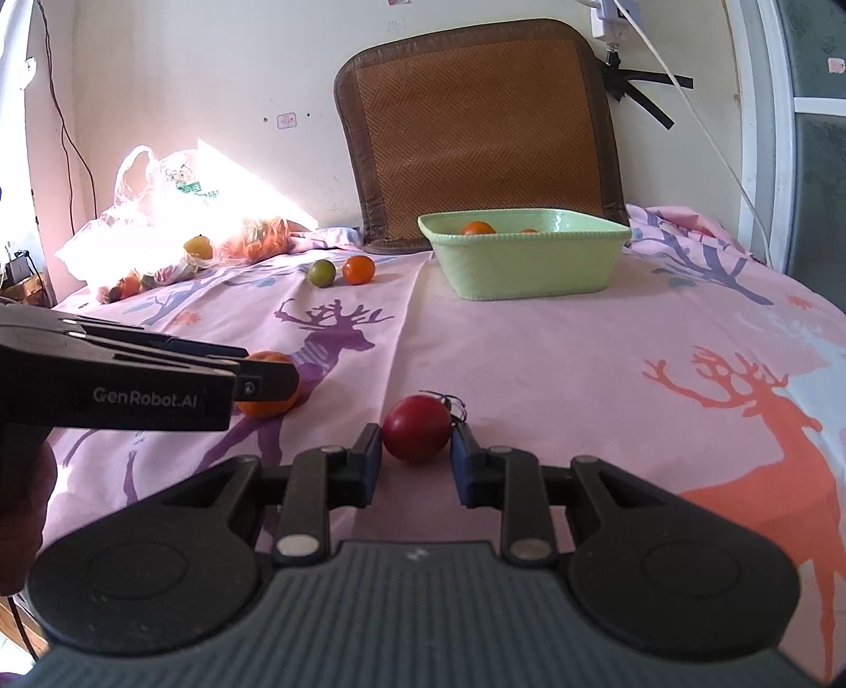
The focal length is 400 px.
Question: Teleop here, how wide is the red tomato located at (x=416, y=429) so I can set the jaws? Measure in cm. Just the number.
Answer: 2.4

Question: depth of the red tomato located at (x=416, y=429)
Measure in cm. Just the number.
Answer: 13.6

